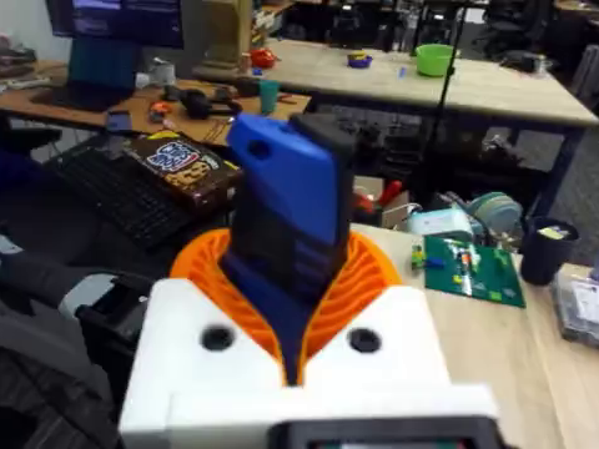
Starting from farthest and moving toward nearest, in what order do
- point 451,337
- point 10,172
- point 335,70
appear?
point 335,70 > point 10,172 > point 451,337

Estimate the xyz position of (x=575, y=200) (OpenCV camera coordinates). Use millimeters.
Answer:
(1798, -160, 3060)

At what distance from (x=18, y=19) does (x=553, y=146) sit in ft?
12.332

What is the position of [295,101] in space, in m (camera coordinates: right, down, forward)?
(-0.019, -0.494, 1.828)

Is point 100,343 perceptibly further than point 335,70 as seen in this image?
No

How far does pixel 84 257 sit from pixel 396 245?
1077 mm

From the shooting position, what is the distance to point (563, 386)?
0.640 meters

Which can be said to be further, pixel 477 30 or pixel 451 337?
pixel 477 30

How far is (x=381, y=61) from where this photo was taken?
2.536 m

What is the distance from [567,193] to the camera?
3.121 m

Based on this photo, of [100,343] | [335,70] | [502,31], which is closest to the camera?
[100,343]

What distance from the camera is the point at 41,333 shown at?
44.3 centimetres

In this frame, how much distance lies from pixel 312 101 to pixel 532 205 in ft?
3.805

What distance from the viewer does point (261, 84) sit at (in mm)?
1691

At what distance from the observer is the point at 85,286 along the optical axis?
1.384 ft

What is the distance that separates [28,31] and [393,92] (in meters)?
1.781

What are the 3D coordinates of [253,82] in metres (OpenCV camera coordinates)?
(-0.190, -0.588, 1.876)

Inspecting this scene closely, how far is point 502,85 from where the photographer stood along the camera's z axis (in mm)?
2336

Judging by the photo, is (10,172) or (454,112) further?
(454,112)

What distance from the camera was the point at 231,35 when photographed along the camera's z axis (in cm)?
215.1

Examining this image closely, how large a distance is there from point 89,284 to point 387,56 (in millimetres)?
2535

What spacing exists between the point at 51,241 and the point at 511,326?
1350 millimetres

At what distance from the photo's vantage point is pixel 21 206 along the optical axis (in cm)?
159.2
